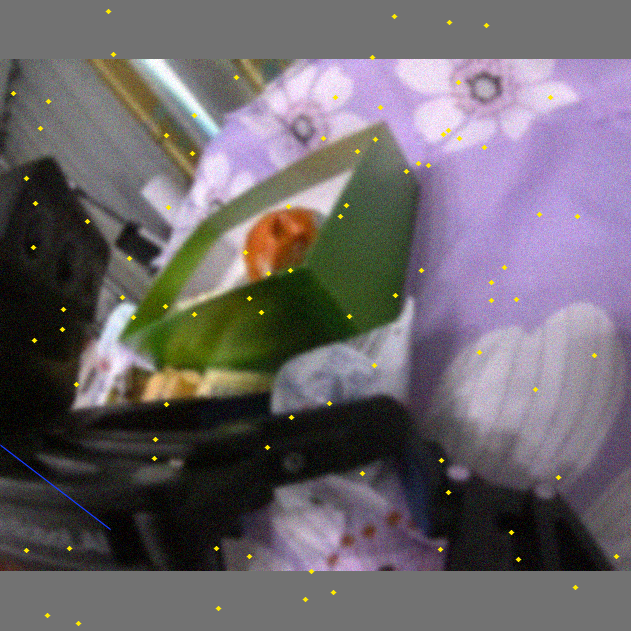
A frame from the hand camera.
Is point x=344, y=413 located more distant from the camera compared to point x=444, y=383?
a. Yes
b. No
b. No
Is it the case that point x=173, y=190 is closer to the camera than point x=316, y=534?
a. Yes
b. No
b. No
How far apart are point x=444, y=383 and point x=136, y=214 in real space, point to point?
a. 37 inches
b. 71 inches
b. 71 inches
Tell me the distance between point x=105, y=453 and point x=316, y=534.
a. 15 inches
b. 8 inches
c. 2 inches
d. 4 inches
d. 4 inches
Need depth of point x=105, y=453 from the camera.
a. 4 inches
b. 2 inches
b. 2 inches
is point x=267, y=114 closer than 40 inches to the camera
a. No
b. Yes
b. Yes
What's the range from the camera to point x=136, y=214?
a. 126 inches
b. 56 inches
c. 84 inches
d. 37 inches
b. 56 inches
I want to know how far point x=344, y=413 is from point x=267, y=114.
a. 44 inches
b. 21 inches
b. 21 inches
